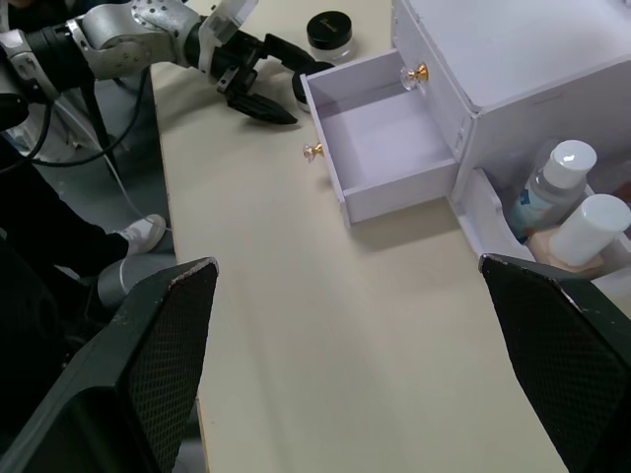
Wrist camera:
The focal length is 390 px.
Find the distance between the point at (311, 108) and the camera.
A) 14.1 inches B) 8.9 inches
A

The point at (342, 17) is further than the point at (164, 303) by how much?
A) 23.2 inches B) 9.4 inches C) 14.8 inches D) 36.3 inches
C

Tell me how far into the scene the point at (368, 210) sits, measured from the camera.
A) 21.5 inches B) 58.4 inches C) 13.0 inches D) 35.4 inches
C

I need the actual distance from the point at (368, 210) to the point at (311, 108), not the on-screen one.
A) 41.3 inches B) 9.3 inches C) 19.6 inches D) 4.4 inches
D

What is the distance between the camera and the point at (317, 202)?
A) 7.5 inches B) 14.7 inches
B

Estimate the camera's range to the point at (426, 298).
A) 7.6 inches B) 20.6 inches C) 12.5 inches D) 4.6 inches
C

